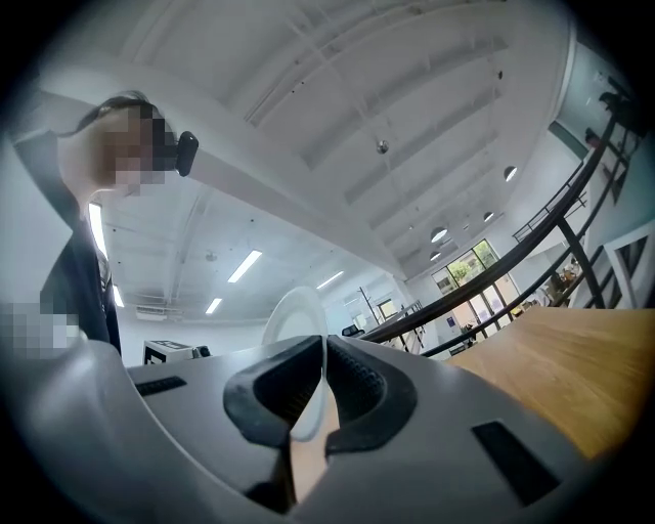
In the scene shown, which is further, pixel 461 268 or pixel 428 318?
pixel 461 268

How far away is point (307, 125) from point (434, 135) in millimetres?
3107

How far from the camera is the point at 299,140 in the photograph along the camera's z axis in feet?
7.040

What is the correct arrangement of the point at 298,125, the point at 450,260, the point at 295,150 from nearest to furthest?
1. the point at 298,125
2. the point at 295,150
3. the point at 450,260

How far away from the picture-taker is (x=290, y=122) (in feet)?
6.012

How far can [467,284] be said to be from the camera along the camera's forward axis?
66.3 cm

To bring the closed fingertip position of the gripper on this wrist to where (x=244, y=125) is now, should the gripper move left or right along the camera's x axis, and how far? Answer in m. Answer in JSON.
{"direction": "left", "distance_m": 0.963}

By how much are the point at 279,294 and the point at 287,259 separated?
253.2 centimetres

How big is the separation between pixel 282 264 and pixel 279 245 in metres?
1.087

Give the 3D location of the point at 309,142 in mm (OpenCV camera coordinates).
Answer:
(-268, -1988, 2233)

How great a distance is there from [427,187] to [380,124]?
2.877 metres

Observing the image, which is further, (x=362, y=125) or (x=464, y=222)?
(x=464, y=222)

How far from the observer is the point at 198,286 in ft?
13.651

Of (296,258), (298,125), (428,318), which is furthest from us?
(296,258)

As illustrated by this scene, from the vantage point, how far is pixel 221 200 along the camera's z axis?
2466 millimetres

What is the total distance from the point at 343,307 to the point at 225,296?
4.859 m

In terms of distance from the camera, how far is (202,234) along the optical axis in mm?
2863

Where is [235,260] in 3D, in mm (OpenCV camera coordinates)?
(-2552, -3, 4053)

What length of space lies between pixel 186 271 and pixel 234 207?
262.8 cm

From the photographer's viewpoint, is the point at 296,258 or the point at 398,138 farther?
the point at 296,258

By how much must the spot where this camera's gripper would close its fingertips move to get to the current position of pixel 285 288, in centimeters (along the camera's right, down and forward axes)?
(-176.0, 115.0, 647.1)

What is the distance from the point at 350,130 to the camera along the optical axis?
2170mm

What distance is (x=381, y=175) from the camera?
334.2 cm

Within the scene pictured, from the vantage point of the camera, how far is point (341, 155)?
2664mm

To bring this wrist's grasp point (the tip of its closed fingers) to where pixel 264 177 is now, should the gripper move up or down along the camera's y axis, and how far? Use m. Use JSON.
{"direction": "up", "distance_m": 0.732}

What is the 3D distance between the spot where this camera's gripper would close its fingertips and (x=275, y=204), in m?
1.362

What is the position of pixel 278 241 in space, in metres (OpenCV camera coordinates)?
(-1.280, -0.538, 4.129)
